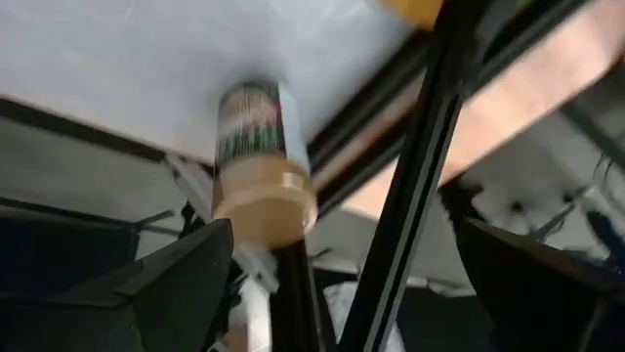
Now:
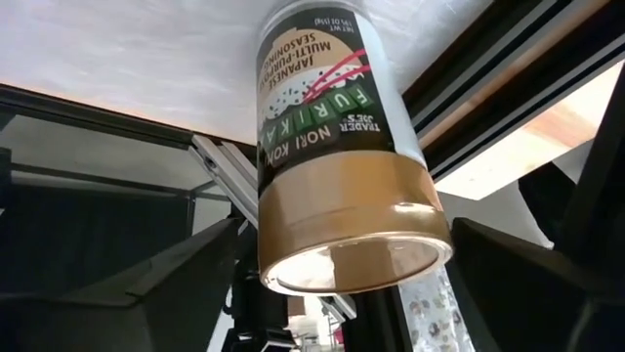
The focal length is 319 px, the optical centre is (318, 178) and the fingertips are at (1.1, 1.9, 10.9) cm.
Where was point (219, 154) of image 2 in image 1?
[184, 168]
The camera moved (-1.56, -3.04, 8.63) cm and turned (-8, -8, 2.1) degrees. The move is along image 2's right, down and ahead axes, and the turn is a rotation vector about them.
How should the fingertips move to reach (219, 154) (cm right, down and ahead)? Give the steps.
Same point in image 1: (184, 168)
Lens distortion: small
With the camera's turn undone = (184, 168) rotated by (8, 8, -2.1) degrees = (231, 128)
Disparity in y = 128 - 154 = -26 px
Pixels from centre = 128 - 178 = -50 px
Depth = (focal length * move down - pixels from centre * move ahead) / disparity = (319 * (-3.04) - (-50) * 8.63) / (-26) = (-969.76 - (-431.5)) / (-26) = -538.26 / (-26) = 20.7 cm
Right of the camera = (x - centre x) * depth / focal length = (219 - 318) * 20.7 / 319 = -6.4 cm
Down from the camera = (y - centre y) * depth / focal length = (154 - 178) * 20.7 / 319 = -1.6 cm
From the fingertips = (right, down, depth) - fingertips = (-6.4, -1.6, 20.7) - (1.1, 1.9, 10.9) = (-7.5, -3.5, 9.8) cm
Between the fingers? no
